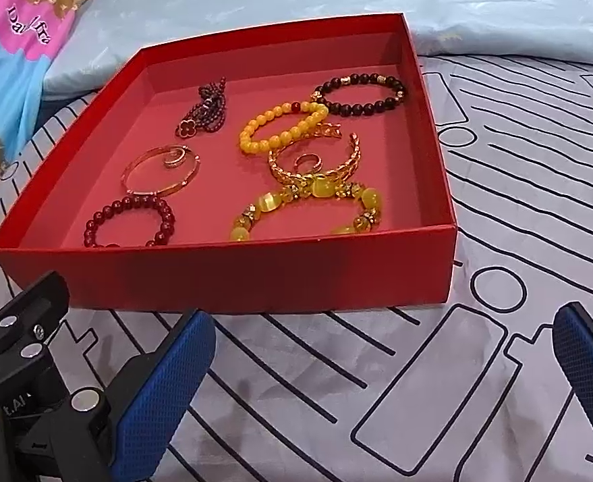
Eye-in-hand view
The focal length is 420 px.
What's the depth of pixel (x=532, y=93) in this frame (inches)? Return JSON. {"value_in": 10.5}
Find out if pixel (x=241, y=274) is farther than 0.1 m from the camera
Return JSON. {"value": true}
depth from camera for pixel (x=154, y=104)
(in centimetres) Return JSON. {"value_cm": 35.6}
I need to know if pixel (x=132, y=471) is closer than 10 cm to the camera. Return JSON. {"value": true}
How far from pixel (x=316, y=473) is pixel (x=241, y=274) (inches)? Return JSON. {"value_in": 3.2}
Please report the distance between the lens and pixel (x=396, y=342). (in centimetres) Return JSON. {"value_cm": 16.9}
